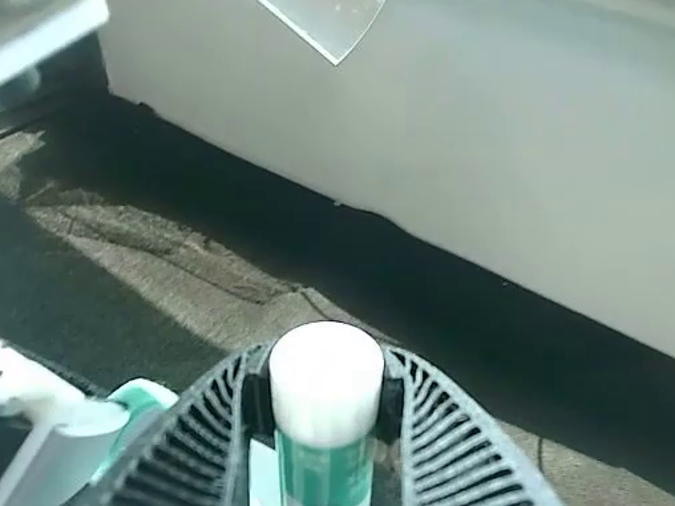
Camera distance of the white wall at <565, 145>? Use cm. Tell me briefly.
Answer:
Looks like 40.4 centimeters.
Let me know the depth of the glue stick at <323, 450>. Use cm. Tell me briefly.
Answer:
Depth: 11.6 centimeters.
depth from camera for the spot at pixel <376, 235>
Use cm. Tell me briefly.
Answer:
About 57.4 centimeters.
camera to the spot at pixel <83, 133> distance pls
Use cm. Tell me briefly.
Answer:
Approximately 72.4 centimeters.
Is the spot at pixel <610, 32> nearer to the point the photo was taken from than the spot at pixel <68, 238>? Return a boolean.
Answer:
true
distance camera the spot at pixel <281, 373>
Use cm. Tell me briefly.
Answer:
Roughly 11.3 centimeters from the viewpoint.
